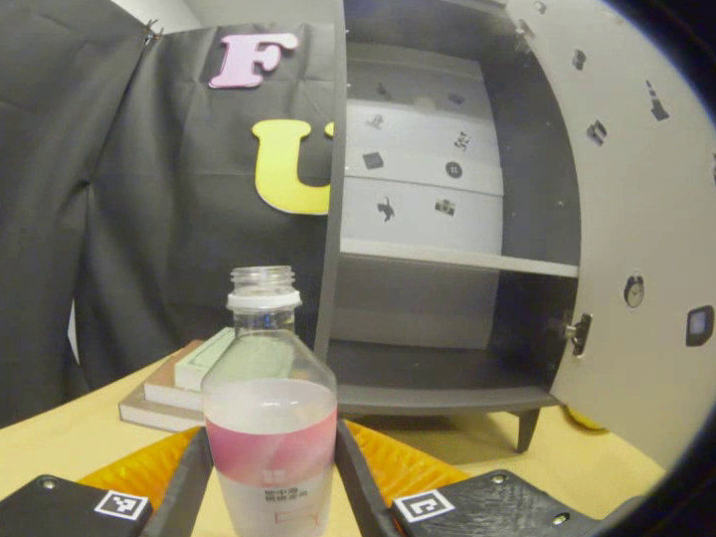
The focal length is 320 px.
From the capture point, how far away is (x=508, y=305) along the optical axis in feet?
2.02

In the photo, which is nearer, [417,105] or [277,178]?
[417,105]

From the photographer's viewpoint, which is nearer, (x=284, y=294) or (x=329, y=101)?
(x=284, y=294)

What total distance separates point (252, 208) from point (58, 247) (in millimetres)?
607

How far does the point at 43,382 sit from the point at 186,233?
2.320 ft

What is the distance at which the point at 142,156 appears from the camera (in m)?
0.75

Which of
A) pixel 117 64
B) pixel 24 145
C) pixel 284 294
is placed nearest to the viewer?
pixel 284 294

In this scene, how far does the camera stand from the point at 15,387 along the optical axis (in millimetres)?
409

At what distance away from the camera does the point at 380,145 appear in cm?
68.3

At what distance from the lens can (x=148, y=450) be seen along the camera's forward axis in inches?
3.30

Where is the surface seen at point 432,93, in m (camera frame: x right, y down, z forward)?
(0.222, -0.494, 0.691)

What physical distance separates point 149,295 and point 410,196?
798 millimetres

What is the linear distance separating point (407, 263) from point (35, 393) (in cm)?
109.0

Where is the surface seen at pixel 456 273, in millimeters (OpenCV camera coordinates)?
(216, 13, 666)

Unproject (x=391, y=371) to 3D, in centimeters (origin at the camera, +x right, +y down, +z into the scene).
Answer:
(6.3, 19.2, 50.7)

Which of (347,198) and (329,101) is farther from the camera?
(329,101)

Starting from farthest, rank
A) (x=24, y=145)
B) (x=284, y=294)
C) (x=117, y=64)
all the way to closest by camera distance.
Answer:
(x=117, y=64)
(x=24, y=145)
(x=284, y=294)

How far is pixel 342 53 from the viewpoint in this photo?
344 mm

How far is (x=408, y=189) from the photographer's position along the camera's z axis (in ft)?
2.25

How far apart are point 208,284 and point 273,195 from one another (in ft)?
1.13

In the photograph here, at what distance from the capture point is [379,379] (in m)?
0.47

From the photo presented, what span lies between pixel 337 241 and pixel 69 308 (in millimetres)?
897

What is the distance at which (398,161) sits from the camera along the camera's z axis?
0.68m
